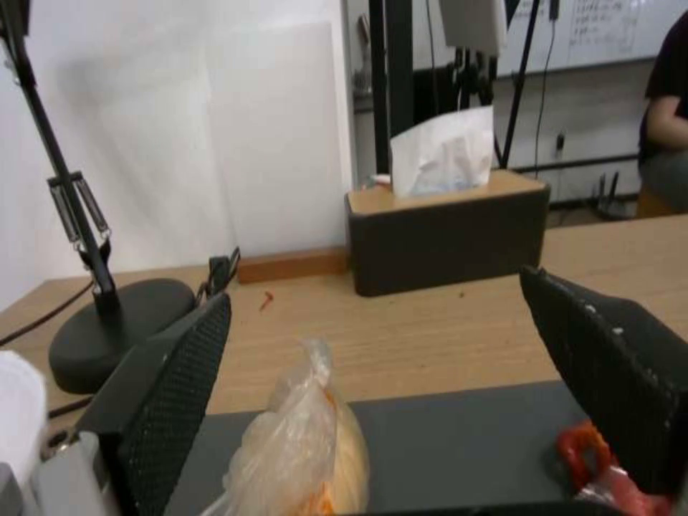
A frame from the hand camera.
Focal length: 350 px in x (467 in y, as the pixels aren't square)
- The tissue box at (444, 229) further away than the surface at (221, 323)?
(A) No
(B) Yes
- B
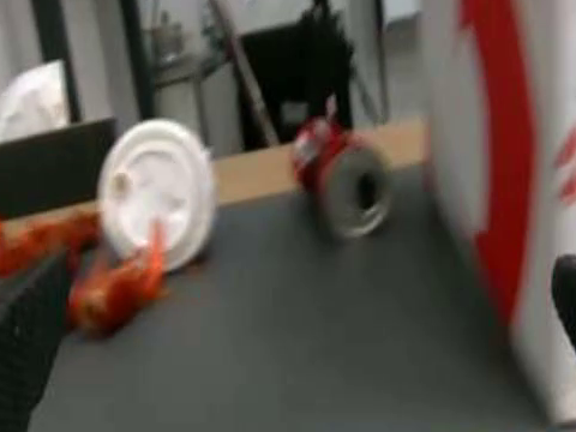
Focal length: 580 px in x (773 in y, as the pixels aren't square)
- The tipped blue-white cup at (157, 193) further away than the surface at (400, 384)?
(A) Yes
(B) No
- A
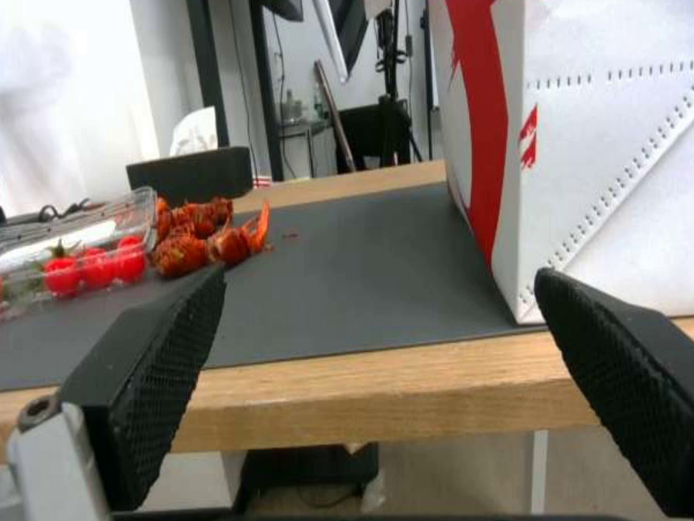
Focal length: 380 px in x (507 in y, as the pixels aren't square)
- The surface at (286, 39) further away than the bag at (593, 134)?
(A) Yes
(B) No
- A
